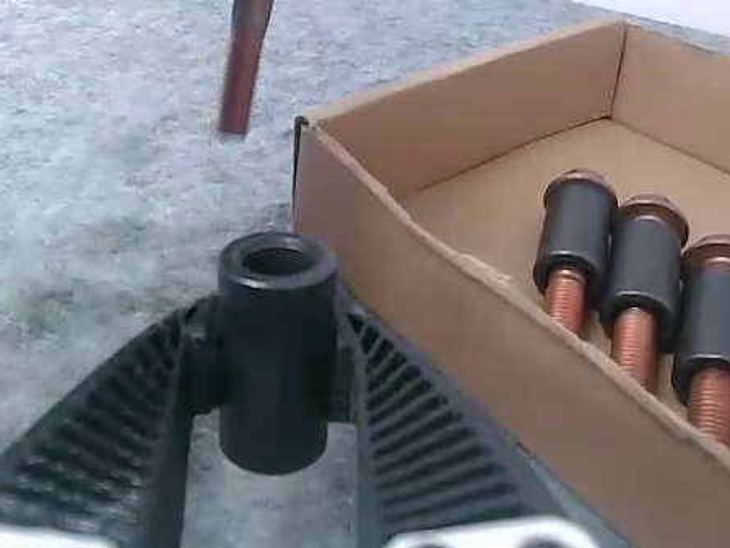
### So how far away from us is the bolt in this picture?
17.5 centimetres

### What's the actual width across the black sleeve?
1.7 centimetres

### Could you estimate how far the black sleeve is from the camera?
10.7 centimetres

### Can u tell how long the black sleeve is
3.8 centimetres

